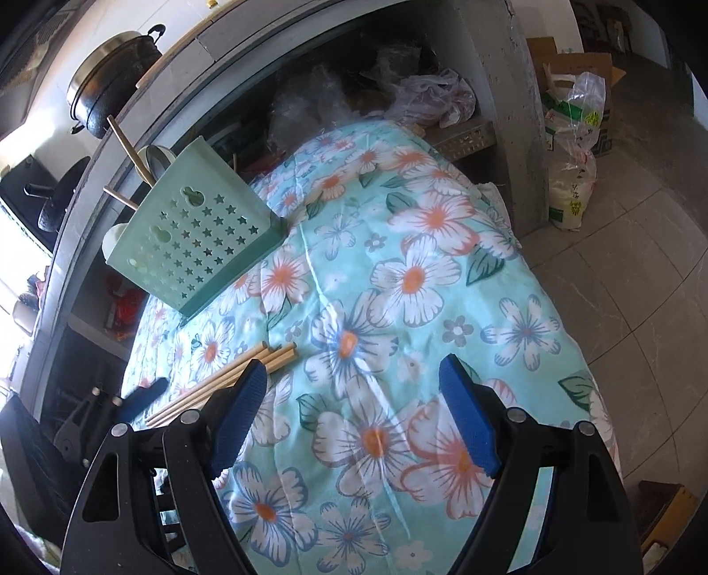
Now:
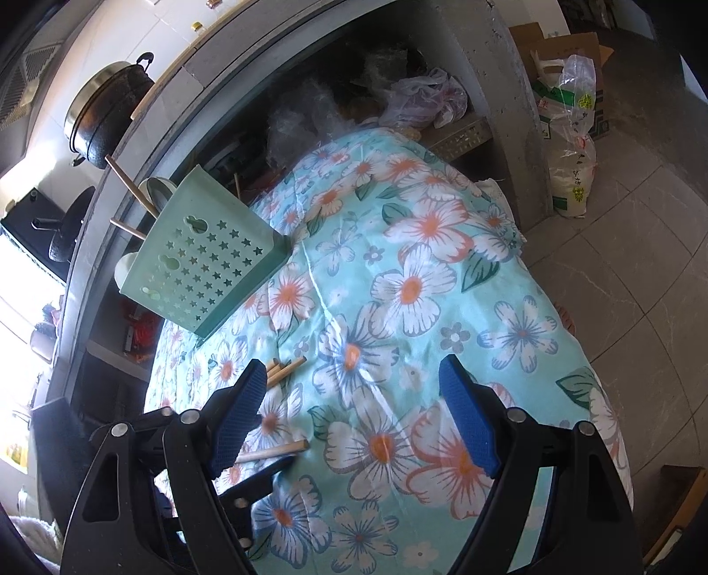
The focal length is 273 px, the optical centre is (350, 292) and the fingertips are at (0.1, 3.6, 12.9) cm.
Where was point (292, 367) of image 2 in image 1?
[281, 352]
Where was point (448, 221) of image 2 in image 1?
[454, 215]
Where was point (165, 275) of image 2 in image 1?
[155, 247]
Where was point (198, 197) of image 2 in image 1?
[198, 168]
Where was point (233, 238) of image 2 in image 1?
[229, 214]
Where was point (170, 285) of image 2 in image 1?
[158, 258]
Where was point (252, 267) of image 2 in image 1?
[246, 246]
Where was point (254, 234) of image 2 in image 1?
[251, 212]
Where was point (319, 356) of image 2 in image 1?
[312, 342]
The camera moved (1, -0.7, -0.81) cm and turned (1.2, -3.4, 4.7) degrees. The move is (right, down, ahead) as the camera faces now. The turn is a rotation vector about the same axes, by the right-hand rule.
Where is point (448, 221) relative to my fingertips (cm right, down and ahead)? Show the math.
Match in image 1: (454, 215)
Lens distortion: small
With the camera's turn undone = (454, 215) rotated by (-1.2, 3.4, -4.7) degrees = (466, 210)
Disparity in x = 466 − 448 = 18 px
Pixels from centre = 466 − 350 = 116 px
Depth = (focal length × move right − pixels from centre × move ahead) ÷ disparity = (273 × 1 − 116 × (-0.81)) ÷ 18 = (273 − (-93.96)) ÷ 18 = 366.96 ÷ 18 = 20.4 cm
Right of the camera ≈ 7.9 cm
Down from the camera ≈ -5.7 cm
From the fingertips = (right, down, depth) − fingertips = (7.9, -5.7, 20.4) − (0.1, 3.6, 12.9) = (7.8, -9.3, 7.5) cm
Would closing now pinch that exact spot? no
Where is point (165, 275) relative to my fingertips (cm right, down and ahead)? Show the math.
Match in image 1: (155, 247)
Lens distortion: too large to triangulate
Estimated depth ≈ 26.0 cm
Right of the camera ≈ -21.2 cm
Down from the camera ≈ -1.9 cm
From the fingertips = (right, down, depth) − fingertips = (-21.2, -1.9, 26.0) − (0.1, 3.6, 12.9) = (-21.3, -5.5, 13.1) cm
Would closing now pinch that exact spot? no
